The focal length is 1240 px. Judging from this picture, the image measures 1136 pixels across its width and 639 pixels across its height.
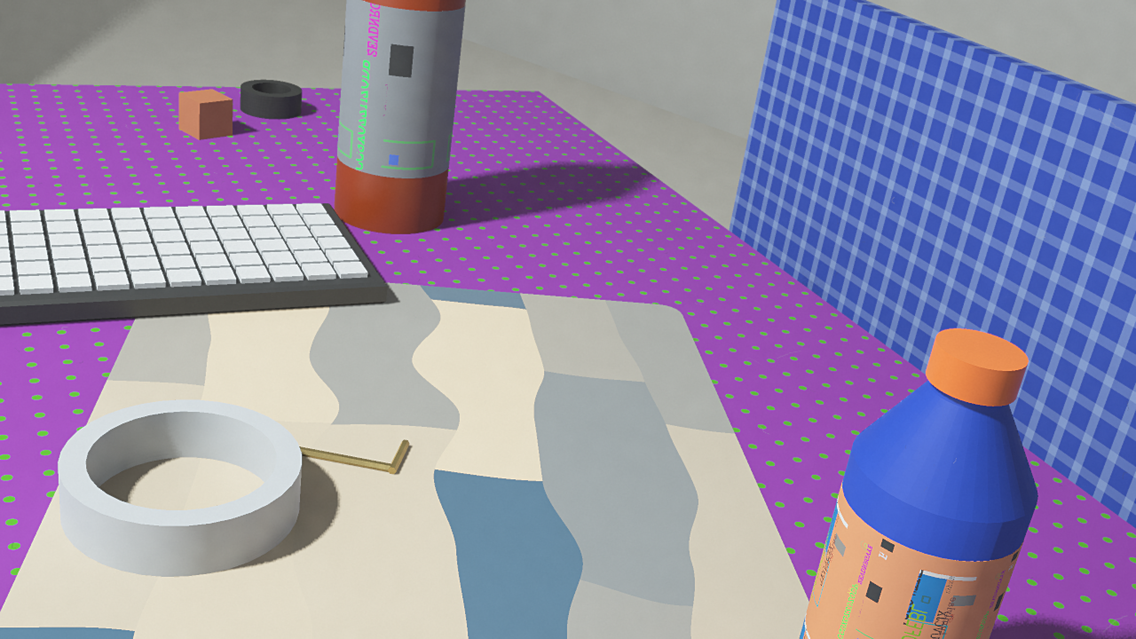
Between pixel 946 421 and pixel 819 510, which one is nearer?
pixel 946 421

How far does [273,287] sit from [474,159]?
1.083ft

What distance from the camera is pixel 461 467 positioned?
584 millimetres

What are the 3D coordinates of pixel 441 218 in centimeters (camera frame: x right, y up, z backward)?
(-8.7, 7.0, -85.7)

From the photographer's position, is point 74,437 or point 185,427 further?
point 185,427

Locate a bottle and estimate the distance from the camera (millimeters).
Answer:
(931, 505), 401 millimeters

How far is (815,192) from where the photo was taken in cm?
126.0

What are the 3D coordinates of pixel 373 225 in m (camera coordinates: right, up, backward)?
(-0.130, 0.063, -0.829)

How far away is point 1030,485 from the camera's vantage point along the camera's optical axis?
0.413 meters

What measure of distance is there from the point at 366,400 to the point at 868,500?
0.293m

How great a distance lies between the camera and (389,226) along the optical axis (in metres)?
0.828

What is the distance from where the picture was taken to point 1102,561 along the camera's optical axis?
58.8 centimetres

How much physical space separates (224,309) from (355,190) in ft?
0.536

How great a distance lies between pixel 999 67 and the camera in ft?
3.371

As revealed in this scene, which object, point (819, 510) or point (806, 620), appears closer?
point (806, 620)

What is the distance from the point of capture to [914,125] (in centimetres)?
112.3

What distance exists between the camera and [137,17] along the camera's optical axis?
12.492 feet

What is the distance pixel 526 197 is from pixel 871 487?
21.88 inches
